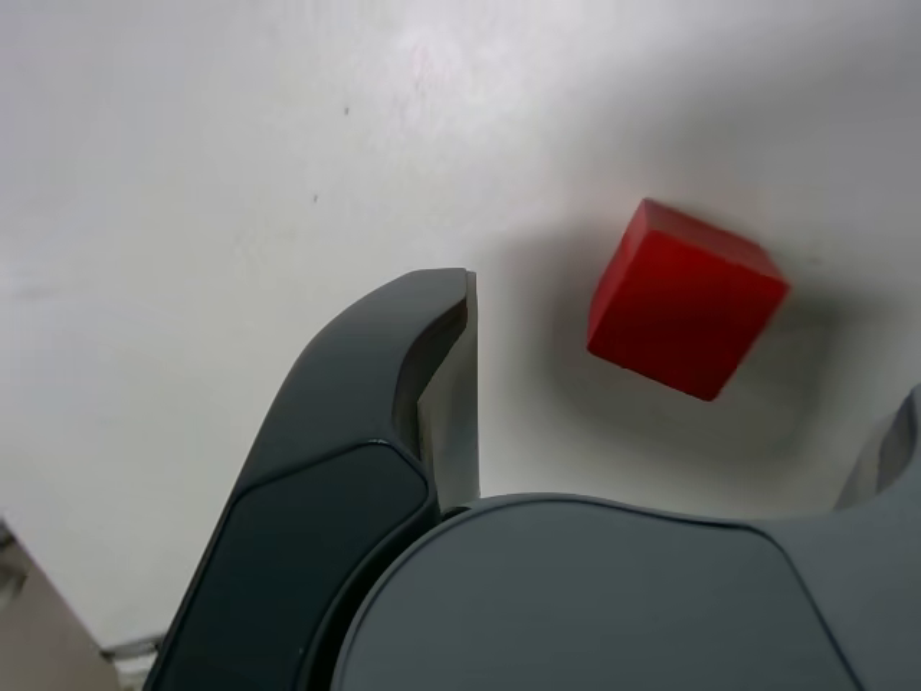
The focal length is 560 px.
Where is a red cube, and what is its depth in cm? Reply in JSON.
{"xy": [688, 291], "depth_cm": 14.2}
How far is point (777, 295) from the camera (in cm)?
13.7
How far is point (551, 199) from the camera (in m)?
0.18
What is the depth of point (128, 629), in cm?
39.0
